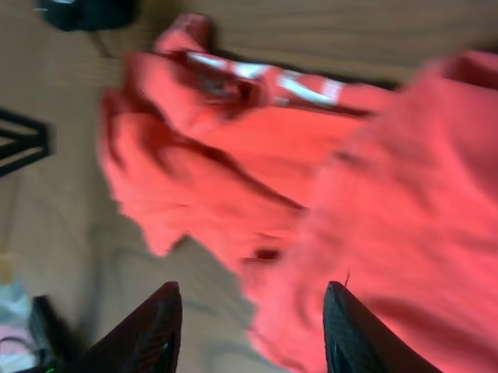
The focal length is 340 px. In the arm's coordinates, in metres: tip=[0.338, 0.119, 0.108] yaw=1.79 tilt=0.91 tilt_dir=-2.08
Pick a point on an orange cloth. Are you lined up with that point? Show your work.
Orange cloth: at (441, 216)
Going straight down, the gripper lands at: (396, 273)
Error right in the picture: about 0.022 m
Error up in the picture: about 0.029 m
Picture right, in the arm's axes = (cos(yaw), sin(yaw)) = (cos(1.79), sin(1.79)) = (-0.217, 0.976)
Picture up, in the arm's axes = (-sin(yaw), cos(yaw)) = (-0.976, -0.217)
Move = error right * picture right + error up * picture up = 0.022 * (-0.217, 0.976) + 0.029 * (-0.976, -0.217) = (-0.033, 0.015) m
New position = tip + move = (0.338, 0.119) + (-0.033, 0.015) = (0.305, 0.134) m
Distance to move = sqrt((-0.033)^2 + 0.015^2) = 0.036 m
Lined up (within 0.02 m)? 0.036 >= 0.02, so no
